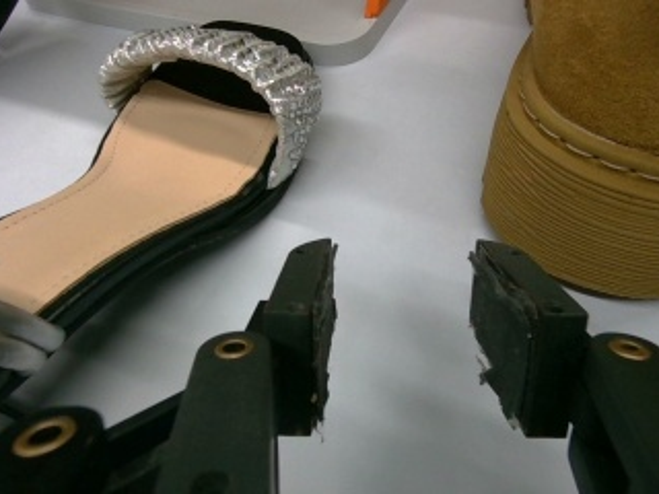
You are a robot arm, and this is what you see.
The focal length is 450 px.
1. Tell me if the surface at (447, 106) is farther away than the flat sandal located at (165, 175).
yes
2. How far back from the lens is the surface at (410, 375)?
0.131 metres
3. is the surface at (202, 443) further away than 0.11 metres from cam
no
4. Check whether the distance from the camera to the surface at (151, 217) is below 0.2 metres.
yes
5. The surface at (1, 50) vs the surface at (557, 470): is the first one farther from the camera?
yes
6. Work out how far the surface at (75, 93) is from the camera's viewpoint.
0.237 metres
